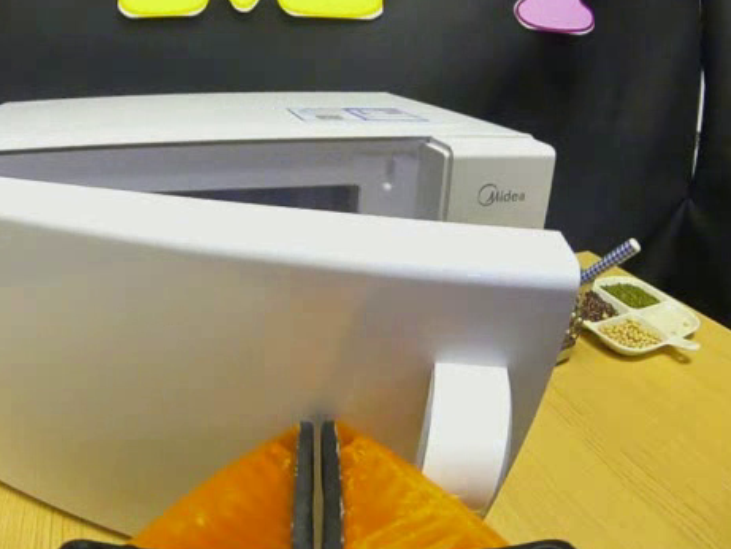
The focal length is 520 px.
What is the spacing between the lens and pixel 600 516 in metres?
0.286

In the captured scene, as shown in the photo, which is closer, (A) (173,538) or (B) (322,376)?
(A) (173,538)

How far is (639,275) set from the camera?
3.084ft

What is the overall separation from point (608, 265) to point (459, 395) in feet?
1.143

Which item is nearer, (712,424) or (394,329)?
(394,329)

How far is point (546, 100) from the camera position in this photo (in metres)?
0.716

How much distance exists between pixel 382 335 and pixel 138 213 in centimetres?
7.8

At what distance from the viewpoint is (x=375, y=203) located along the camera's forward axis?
0.916 feet

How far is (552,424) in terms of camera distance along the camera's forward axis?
1.275 feet

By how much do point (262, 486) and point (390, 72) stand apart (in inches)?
25.01

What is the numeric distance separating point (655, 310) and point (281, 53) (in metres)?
0.587

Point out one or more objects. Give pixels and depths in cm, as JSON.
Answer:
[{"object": "white microwave", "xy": [214, 135], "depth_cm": 23.9}, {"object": "white handle", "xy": [465, 429], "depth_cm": 12.5}]

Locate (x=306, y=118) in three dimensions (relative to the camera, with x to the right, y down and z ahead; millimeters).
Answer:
(-37, -111, 302)

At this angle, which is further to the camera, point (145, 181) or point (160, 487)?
point (145, 181)

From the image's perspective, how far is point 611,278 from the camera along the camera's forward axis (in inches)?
24.00

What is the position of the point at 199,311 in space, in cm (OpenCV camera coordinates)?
(-4.6, 1.3, 13.6)

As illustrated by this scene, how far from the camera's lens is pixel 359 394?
0.484 feet

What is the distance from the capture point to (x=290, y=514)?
10.2 centimetres
